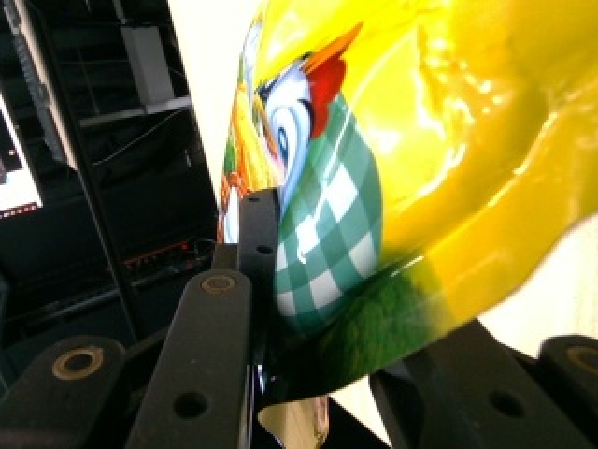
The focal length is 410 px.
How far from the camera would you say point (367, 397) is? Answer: Roughly 417 millimeters from the viewpoint.
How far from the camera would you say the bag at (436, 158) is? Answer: Roughly 54 millimeters from the viewpoint.
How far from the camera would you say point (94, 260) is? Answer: Roughly 1957 millimeters from the viewpoint.
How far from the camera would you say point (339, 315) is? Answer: Roughly 74 millimeters from the viewpoint.
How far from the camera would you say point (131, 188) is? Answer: Roughly 1767 millimeters from the viewpoint.
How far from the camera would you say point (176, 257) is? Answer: Roughly 2014 millimeters from the viewpoint.
